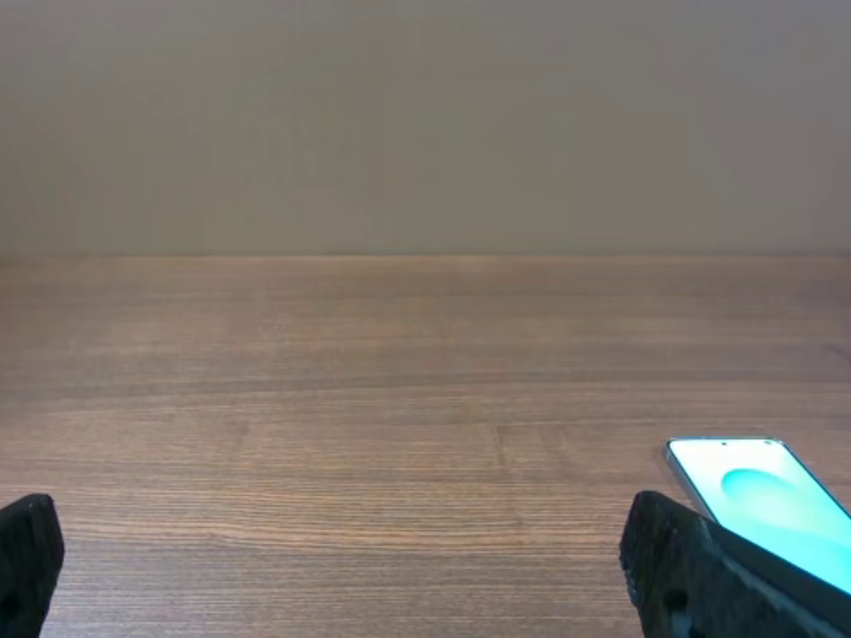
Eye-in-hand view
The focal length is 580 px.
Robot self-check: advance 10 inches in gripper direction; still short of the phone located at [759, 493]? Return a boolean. false
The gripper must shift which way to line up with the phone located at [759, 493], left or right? right
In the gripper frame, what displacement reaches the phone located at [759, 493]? right by 9.1 inches, down by 6.1 inches, forward by 6.8 inches
